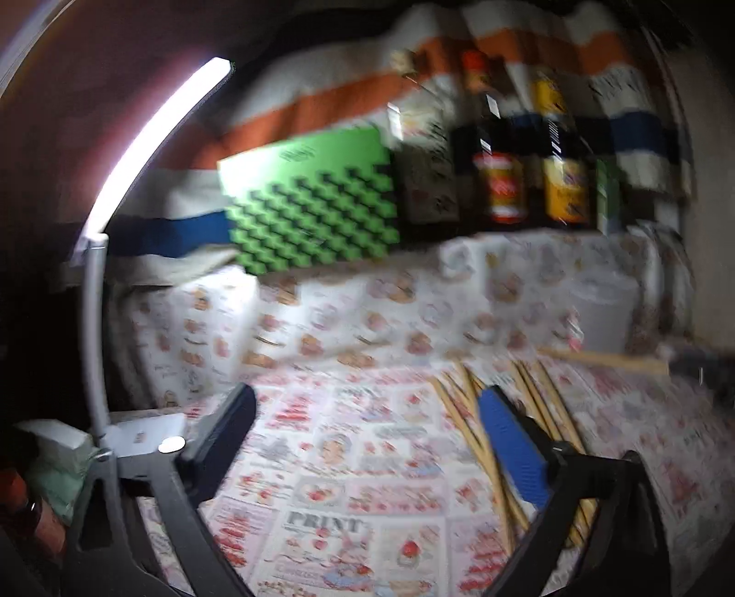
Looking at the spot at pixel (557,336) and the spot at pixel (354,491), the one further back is the spot at pixel (557,336).
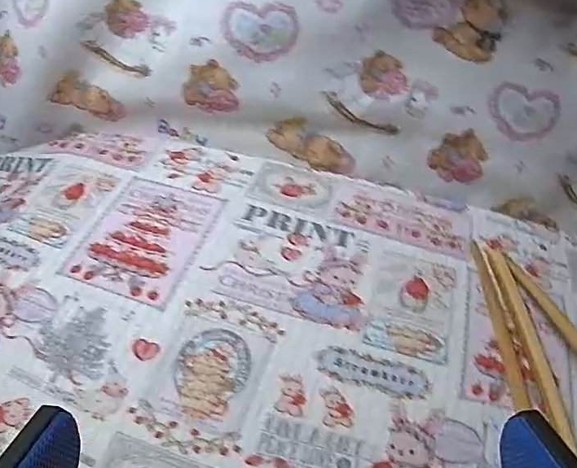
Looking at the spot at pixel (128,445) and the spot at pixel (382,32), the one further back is the spot at pixel (382,32).
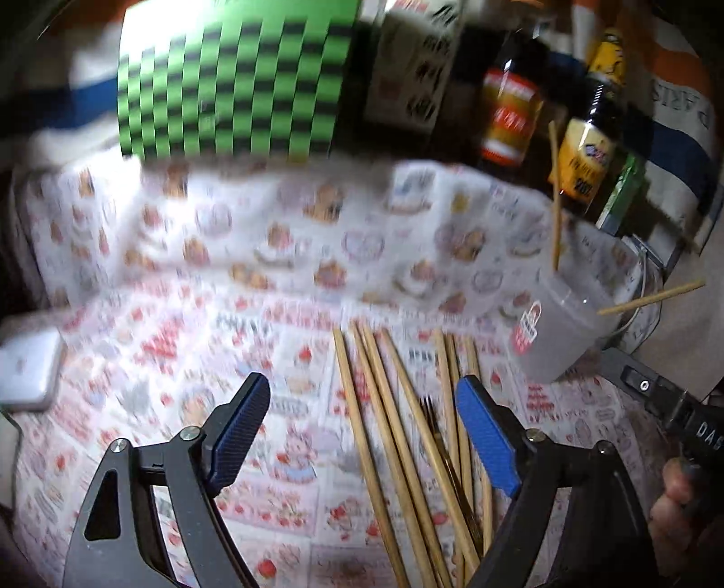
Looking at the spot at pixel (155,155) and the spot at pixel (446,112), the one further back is the spot at pixel (446,112).
